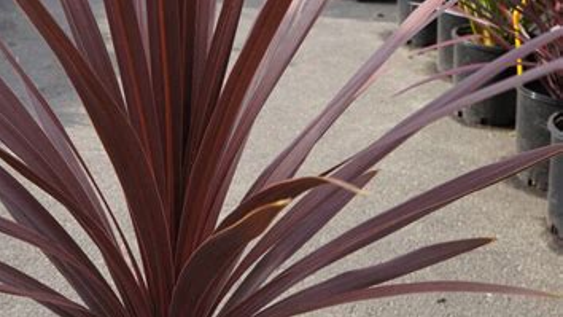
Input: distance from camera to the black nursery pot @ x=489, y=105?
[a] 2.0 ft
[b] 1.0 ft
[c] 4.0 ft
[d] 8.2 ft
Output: d
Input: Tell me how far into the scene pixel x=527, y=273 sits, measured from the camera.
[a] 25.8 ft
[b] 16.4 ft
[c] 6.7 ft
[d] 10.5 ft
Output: c
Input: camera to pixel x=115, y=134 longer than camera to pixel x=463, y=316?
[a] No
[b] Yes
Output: a
